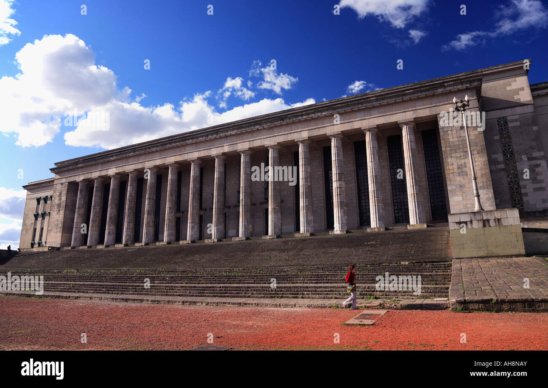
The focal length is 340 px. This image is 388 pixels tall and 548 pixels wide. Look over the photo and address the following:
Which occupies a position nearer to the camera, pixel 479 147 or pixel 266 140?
pixel 479 147

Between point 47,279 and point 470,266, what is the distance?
2703 centimetres

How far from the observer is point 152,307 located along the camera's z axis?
13.8 m

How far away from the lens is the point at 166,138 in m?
37.3

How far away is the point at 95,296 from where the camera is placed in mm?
17703

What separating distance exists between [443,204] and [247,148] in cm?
1832

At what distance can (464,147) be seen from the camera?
82.4 ft

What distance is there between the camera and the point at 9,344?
7.41 m

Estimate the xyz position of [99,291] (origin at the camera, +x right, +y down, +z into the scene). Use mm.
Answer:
(-10070, 5600, 19328)

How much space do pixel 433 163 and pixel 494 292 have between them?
21185 mm

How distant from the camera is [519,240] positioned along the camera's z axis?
1673 centimetres

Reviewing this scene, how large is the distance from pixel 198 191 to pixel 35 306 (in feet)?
70.4

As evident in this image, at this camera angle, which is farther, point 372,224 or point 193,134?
point 193,134

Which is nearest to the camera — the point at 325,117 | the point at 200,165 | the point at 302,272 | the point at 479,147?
the point at 302,272

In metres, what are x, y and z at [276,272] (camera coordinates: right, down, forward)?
(0.13, 4.36, 18.52)

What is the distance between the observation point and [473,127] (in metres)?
25.2

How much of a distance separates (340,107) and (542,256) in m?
18.7

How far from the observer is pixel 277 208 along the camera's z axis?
30.5 m

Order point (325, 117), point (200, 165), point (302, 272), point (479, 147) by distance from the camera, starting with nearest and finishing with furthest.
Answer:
point (302, 272) < point (479, 147) < point (325, 117) < point (200, 165)

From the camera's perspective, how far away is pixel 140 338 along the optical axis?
7.86 meters

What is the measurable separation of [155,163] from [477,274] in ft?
109

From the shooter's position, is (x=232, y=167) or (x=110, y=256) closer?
(x=110, y=256)

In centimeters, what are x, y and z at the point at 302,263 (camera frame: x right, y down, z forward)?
(174, 424, 2052)
